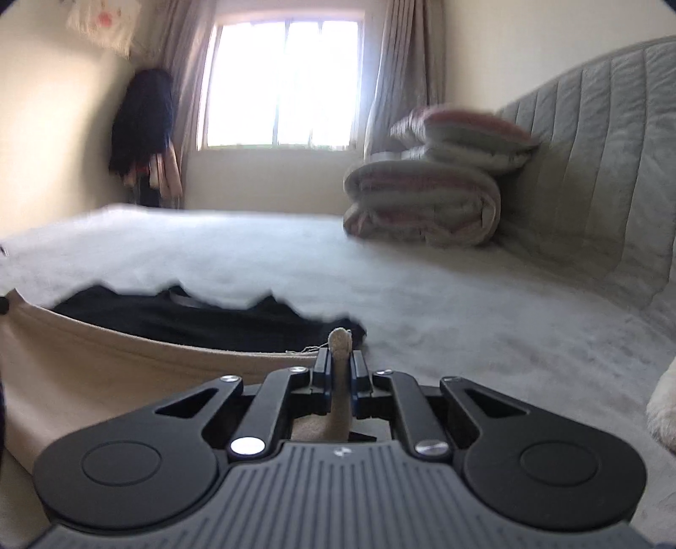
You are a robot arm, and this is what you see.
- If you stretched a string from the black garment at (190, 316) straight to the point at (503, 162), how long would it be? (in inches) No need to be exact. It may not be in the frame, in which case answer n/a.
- 39 inches
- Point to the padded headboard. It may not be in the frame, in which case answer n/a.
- (592, 169)
